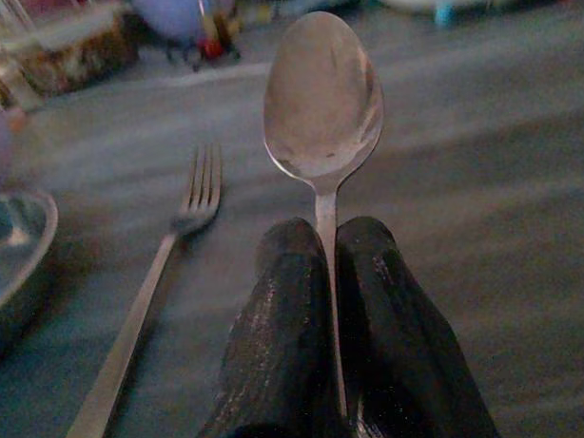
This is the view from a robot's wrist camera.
Identify whichever of the spot at (192, 191) and the spoon @ (323, 99) lies farther from the camera.

the spot at (192, 191)

Tell me the distance between the camera and the spot at (543, 328).

114 mm

Need depth of the spot at (474, 133) from the camera.

197 mm

For this image, determine the depth of the spot at (16, 231).

207 mm

The spoon @ (323, 99) from the spot at (9, 302), distance?

138 mm

What's the camera depth reading for the spot at (9, 302)?

146 mm

Give the depth of the spot at (163, 50) relative to the camera.

488 mm

